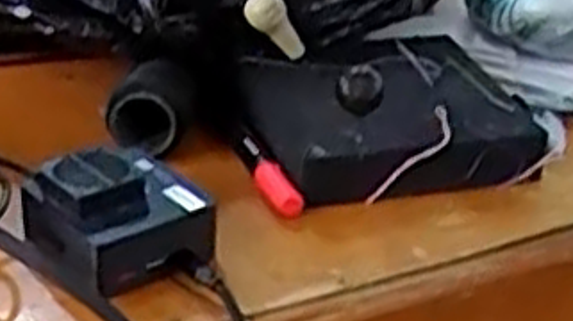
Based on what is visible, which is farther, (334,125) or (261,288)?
(334,125)

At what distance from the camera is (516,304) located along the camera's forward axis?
61.5 cm

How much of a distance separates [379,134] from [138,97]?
14.2cm

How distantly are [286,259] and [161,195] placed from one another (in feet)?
0.240

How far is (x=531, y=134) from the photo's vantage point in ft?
2.143

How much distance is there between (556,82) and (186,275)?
36.0cm

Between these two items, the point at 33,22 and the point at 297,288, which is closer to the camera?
the point at 297,288

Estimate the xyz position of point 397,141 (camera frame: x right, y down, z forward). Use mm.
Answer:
(63, -11, 653)

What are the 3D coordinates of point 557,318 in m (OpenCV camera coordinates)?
(0.152, 0.088, 0.645)

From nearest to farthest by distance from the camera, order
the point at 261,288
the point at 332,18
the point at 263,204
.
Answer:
the point at 261,288 < the point at 263,204 < the point at 332,18

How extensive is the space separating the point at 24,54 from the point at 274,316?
0.309 m

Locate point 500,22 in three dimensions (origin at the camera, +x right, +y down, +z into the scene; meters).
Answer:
(0.154, -0.099, 0.825)

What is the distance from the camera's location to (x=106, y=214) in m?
0.576

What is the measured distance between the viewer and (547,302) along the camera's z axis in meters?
0.630

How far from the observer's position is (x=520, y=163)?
0.660 m

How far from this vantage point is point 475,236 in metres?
0.612

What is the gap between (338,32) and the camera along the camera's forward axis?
722mm

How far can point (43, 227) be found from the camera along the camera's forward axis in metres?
0.573

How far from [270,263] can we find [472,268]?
0.104 metres

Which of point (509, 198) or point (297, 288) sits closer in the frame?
point (297, 288)

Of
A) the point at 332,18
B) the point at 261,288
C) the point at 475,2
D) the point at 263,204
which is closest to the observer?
the point at 261,288

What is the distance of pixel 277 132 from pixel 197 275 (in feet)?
0.500

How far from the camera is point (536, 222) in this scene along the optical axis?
62.9 cm
